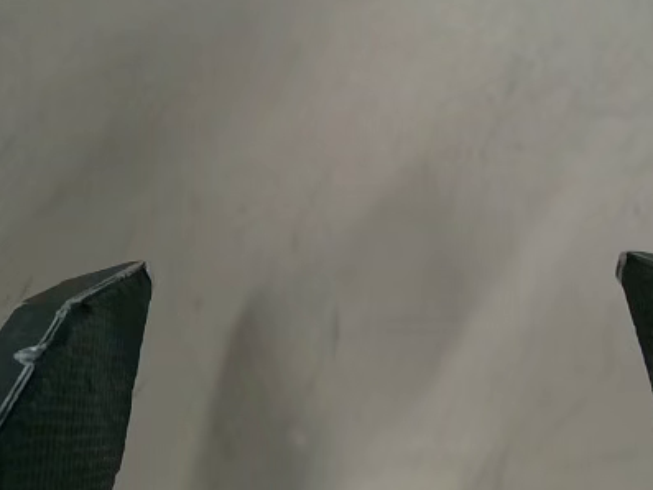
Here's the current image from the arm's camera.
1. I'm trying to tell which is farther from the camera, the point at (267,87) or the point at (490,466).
The point at (267,87)
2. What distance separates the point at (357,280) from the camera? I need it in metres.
0.14 m
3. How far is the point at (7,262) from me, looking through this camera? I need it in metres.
0.14 m
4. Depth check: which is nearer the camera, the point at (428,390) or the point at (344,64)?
The point at (428,390)
